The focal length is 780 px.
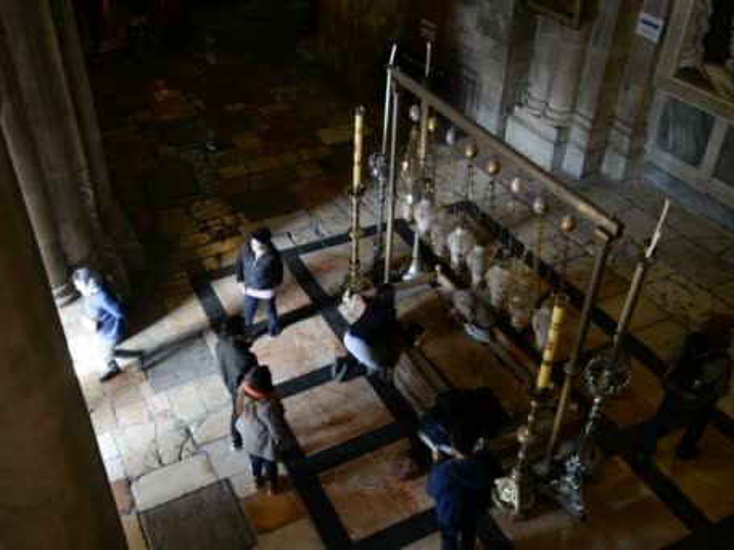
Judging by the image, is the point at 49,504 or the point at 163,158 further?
the point at 163,158

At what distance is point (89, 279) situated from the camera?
6001mm

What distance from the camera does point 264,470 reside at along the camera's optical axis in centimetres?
565

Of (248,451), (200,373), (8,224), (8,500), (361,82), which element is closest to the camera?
(8,224)

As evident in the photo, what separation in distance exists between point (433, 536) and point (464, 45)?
680cm

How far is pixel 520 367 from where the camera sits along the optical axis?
20.9ft

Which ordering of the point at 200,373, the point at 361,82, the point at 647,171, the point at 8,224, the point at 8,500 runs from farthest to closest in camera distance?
the point at 361,82, the point at 647,171, the point at 200,373, the point at 8,500, the point at 8,224

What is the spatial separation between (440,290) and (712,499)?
280 centimetres

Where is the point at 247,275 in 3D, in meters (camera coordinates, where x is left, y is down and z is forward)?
(1.01, 0.01, 6.54)

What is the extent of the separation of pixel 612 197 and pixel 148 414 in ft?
18.9

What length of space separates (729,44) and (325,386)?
5.13m

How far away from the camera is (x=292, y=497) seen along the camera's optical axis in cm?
556

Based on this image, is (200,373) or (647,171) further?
(647,171)

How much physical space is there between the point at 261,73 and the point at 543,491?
839 centimetres

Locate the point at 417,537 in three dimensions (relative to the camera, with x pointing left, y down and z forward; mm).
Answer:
(-342, 1789, 5334)

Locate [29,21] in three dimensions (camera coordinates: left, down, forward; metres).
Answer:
(2.54, -1.91, 5.74)

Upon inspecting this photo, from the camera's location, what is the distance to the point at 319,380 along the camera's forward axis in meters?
6.54

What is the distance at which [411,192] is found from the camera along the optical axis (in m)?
6.72

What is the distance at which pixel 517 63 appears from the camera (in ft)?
31.3

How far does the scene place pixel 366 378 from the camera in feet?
21.5

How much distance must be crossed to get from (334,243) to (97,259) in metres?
2.46

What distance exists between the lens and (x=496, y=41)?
9.52m

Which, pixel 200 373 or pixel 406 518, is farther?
pixel 200 373
